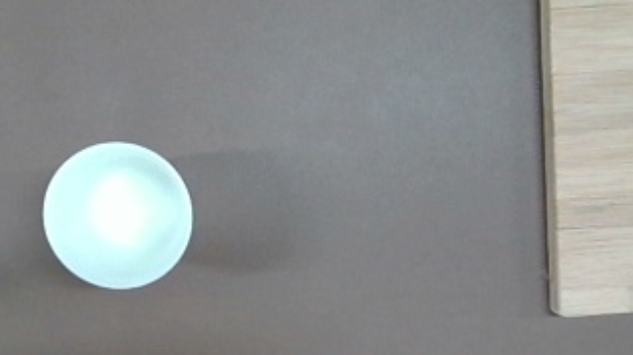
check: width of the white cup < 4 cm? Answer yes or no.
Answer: No
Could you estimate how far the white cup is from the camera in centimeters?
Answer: 43.5 cm
